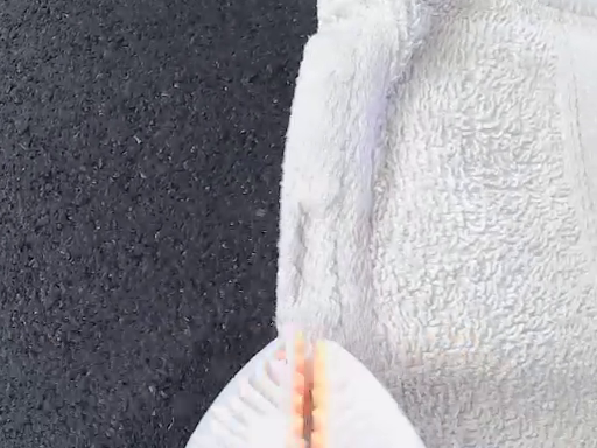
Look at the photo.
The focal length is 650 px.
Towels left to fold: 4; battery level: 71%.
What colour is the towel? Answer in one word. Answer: White
Depth check: which is nearer the camera, the spot at pixel x=345, y=28 or the spot at pixel x=114, y=198? Use a full sentence. Answer: Between the spot at pixel x=345, y=28 and the spot at pixel x=114, y=198, the one that comes first in depth is the spot at pixel x=114, y=198.
Give me the range from the camera to the spot at pixel x=374, y=250. Use a full sentence. Answer: In camera coordinates, the spot at pixel x=374, y=250 has a depth of 136 mm.
Could you estimate how far the towel near x=483, y=182 is from the camera? Use a full sentence. Answer: In camera coordinates, the towel near x=483, y=182 has a depth of 135 mm.
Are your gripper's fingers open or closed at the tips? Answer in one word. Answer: Closed
How far does the spot at pixel x=27, y=44 lie from the point of view of this shot? Use a full sentence. Answer: The estimated depth of the spot at pixel x=27, y=44 from the camera is 128 mm.
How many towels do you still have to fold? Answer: I have 4 towels left to fold.
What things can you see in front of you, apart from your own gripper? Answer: A white towel and a dark, speckled surface.
